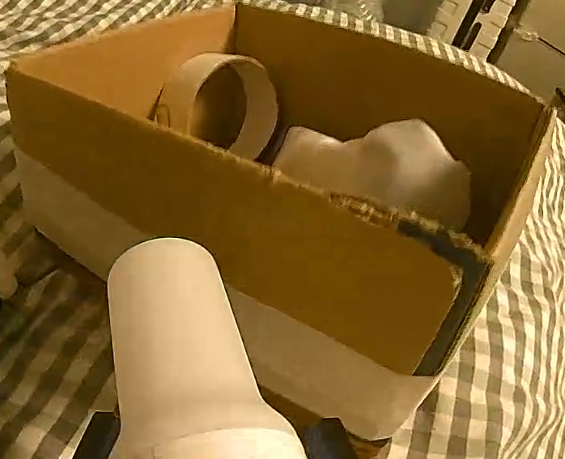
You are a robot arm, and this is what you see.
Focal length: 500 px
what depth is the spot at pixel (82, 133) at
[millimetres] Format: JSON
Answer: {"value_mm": 179}
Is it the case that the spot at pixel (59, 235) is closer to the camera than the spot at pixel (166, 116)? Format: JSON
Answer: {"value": true}
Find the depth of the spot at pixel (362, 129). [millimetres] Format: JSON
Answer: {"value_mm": 320}
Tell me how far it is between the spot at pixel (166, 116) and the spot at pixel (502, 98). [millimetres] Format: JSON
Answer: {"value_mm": 200}
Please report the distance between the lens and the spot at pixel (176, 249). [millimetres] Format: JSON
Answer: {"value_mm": 133}
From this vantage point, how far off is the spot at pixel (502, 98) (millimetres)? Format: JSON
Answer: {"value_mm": 264}
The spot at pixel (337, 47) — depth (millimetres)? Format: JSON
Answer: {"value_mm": 305}
